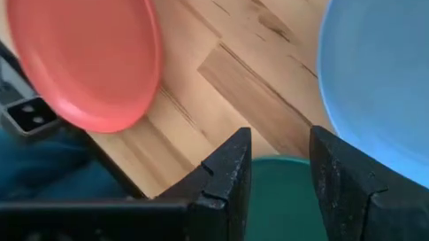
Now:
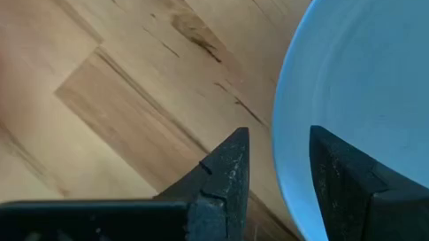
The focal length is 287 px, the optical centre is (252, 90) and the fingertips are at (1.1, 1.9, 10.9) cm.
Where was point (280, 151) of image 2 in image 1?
[328, 92]
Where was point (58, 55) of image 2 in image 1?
[199, 47]
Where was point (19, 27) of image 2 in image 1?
[180, 34]
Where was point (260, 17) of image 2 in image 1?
[311, 10]
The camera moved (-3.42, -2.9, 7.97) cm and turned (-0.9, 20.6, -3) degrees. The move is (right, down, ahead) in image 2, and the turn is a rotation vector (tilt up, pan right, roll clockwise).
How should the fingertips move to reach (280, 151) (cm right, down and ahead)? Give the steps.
In image 1: (328, 92)
Lens distortion: small
With the camera's turn undone = (328, 92) rotated by (0.9, -20.6, 3) degrees = (223, 89)
Shift in y = 89 - 151 = -62 px
Pixels from centre = 89 - 90 = -1 px
Depth = (focal length · move down - pixels from centre · move ahead) / shift = (287 · (-2.9) - (-1) · 7.97) / (-62) = (-832.3 - (-7.97)) / (-62) = -824.33 / (-62) = 13.3 cm
Right of the camera = (x - centre x) · depth / focal length = (280 - 252) · 13.3 / 287 = 1.3 cm
Down from the camera = (y - centre y) · depth / focal length = (151 - 90) · 13.3 / 287 = 2.8 cm
Offset = (right, down, depth) - fingertips = (1.3, 2.8, 13.3) - (1.1, 1.9, 10.9) = (0.2, 0.9, 2.4) cm
Between the fingers? no
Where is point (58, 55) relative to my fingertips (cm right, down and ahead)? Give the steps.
In image 1: (199, 47)
Lens distortion: small
With the camera's turn undone = (199, 47) rotated by (0.9, -20.6, 3) degrees = (82, 30)
Shift in y = 30 - 55 = -25 px
Pixels from centre = 30 - 90 = -60 px
Depth = (focal length · move down - pixels from centre · move ahead) / shift = (287 · (-2.9) - (-60) · 7.97) / (-25) = (-832.3 - (-478.2)) / (-25) = -354.1 / (-25) = 14.2 cm
Right of the camera = (x - centre x) · depth / focal length = (58 - 252) · 14.2 / 287 = -9.6 cm
Down from the camera = (y - centre y) · depth / focal length = (55 - 90) · 14.2 / 287 = -1.7 cm
Offset = (right, down, depth) - fingertips = (-9.6, -1.7, 14.2) - (1.1, 1.9, 10.9) = (-10.7, -3.6, 3.3) cm
Between the fingers? no
